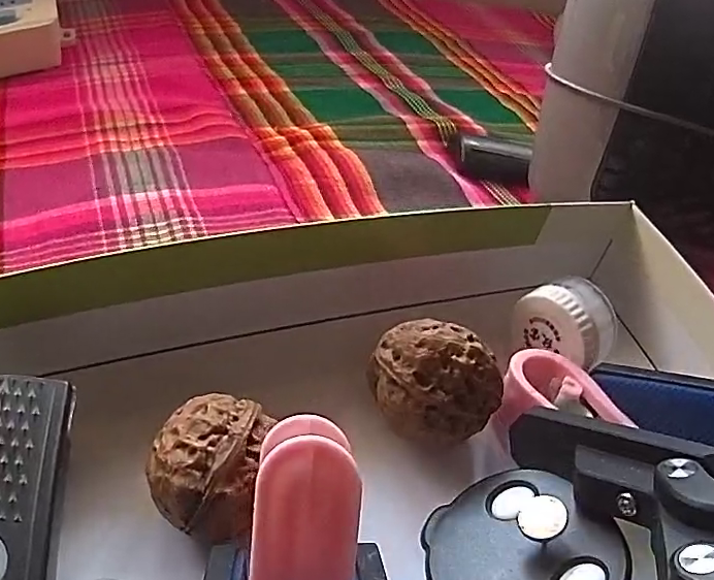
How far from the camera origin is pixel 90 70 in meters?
0.274

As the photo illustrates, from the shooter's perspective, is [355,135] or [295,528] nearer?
[295,528]

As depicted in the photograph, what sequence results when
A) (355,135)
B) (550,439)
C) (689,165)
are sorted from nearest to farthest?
(550,439) < (689,165) < (355,135)

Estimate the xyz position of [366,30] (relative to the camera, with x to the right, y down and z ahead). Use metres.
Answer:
(0.009, -0.157, 0.363)

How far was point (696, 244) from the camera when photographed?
222 mm

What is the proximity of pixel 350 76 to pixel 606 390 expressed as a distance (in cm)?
21.2

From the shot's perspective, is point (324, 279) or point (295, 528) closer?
point (295, 528)

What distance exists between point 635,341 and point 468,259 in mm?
68

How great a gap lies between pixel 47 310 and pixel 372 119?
0.174 meters

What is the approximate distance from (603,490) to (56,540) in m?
0.109

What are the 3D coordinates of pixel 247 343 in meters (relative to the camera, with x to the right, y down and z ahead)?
(-0.028, 0.014, 0.163)

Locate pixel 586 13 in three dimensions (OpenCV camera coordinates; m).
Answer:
(0.075, -0.092, 0.185)

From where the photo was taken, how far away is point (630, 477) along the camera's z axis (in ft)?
0.371

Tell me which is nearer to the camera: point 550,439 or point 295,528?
point 295,528

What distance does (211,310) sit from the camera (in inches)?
6.03

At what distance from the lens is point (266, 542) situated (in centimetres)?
9.8

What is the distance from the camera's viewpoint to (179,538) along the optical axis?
0.402 feet

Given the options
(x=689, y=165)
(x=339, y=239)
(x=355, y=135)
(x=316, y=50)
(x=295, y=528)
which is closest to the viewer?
(x=295, y=528)

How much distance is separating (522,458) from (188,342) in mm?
87

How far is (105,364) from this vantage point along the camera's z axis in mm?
150

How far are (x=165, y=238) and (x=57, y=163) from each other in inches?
2.48

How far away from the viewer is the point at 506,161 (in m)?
0.252

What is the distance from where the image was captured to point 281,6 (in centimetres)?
37.5
